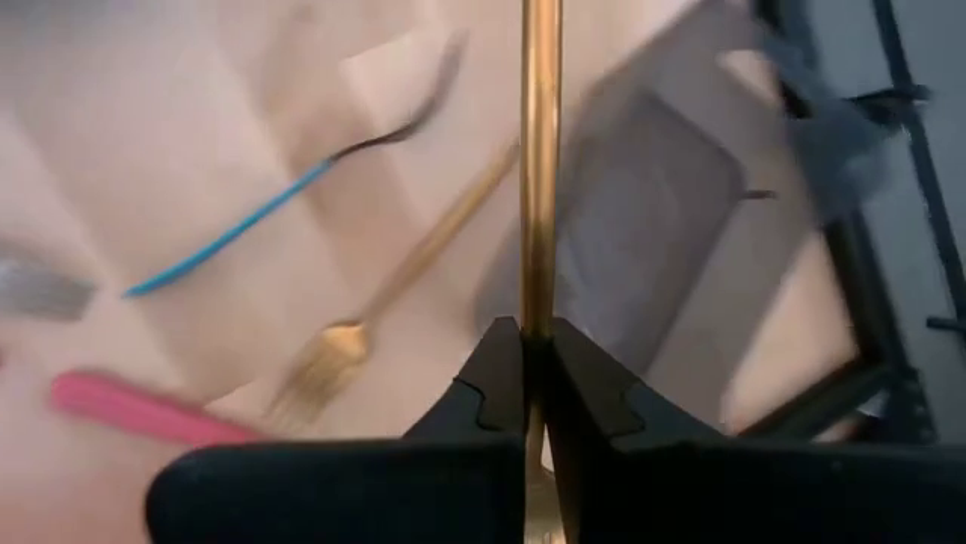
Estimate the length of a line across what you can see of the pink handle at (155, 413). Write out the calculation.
Actual span ≈ 1.8 cm
Edge pixels: (150, 434), (160, 398)
Span in the image = √((160 − 150)² + (434 − 398)²) = 37 px
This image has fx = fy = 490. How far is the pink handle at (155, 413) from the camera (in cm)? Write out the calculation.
Depth = focal length × actual span ÷ span in the image = 490 × 1.8 ÷ 37 = 23.8 cm
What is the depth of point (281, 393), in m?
0.253
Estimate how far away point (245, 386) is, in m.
0.248
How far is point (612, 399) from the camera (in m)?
0.070
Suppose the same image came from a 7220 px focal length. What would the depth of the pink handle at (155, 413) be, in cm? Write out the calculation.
Depth = focal length × actual span ÷ span in the image = 7220 × 1.8 ÷ 37 = 351.2 cm
